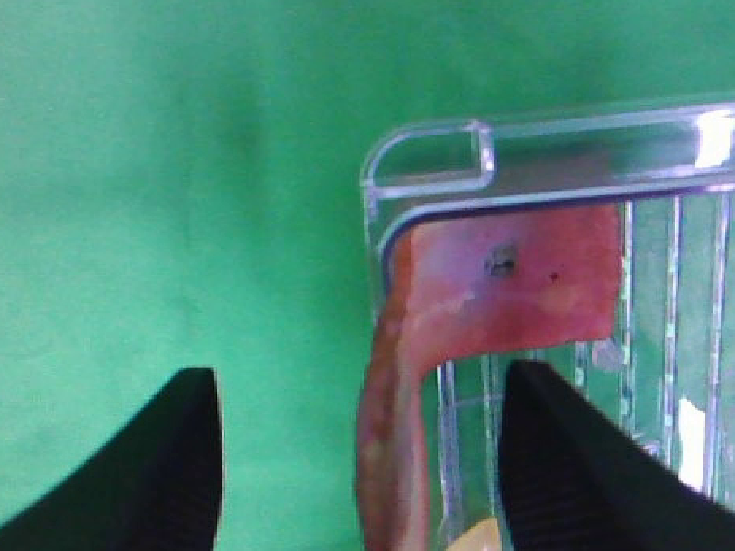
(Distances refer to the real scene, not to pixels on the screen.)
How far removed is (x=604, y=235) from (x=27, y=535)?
0.136m

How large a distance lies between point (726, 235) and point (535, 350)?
0.051m

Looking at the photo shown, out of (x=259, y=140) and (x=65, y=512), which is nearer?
(x=65, y=512)

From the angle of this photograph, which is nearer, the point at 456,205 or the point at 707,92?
the point at 456,205

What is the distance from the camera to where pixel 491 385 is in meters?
0.196

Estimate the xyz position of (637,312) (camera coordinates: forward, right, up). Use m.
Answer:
(0.191, 0.065, -0.009)

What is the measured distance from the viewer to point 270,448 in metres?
0.199

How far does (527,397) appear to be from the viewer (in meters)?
0.106

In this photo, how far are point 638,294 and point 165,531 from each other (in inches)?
5.25

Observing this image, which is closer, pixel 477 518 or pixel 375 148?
pixel 375 148

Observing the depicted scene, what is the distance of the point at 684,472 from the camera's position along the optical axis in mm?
209

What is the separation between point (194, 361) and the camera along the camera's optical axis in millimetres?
189

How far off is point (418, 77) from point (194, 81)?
48 mm

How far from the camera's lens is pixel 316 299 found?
0.609ft

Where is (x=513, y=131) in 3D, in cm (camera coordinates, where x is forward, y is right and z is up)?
(17.4, 3.3, 3.2)

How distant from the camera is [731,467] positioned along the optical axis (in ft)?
0.686

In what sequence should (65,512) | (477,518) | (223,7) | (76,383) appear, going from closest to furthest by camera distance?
(65,512), (223,7), (76,383), (477,518)

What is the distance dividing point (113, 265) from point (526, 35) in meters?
0.105

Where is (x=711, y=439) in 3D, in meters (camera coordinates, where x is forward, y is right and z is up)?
(0.205, 0.087, -0.041)

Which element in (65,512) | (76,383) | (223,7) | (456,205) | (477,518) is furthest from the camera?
(477,518)

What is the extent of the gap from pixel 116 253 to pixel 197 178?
26 mm

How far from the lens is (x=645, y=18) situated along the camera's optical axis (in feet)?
0.548

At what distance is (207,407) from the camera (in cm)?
11.0
